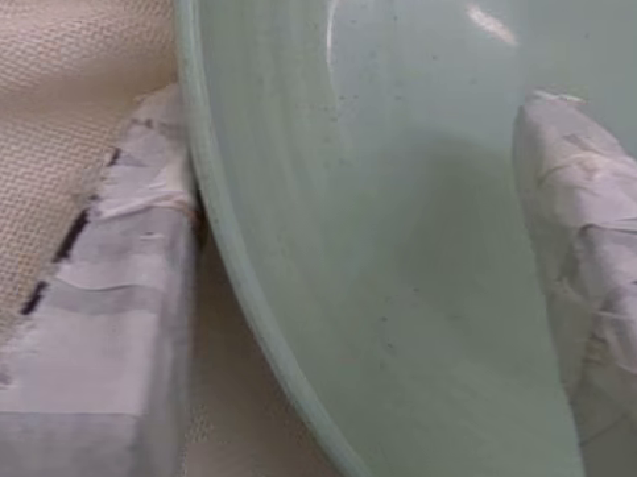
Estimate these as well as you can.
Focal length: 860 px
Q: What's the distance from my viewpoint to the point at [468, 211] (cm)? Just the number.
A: 16.3
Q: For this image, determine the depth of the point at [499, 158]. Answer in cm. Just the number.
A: 16.7
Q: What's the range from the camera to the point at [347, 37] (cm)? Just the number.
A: 15.3
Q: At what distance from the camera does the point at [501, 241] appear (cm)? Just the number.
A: 16.5
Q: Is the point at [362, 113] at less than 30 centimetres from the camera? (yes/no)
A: Yes.
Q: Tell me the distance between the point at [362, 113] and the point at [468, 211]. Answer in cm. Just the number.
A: 2.8
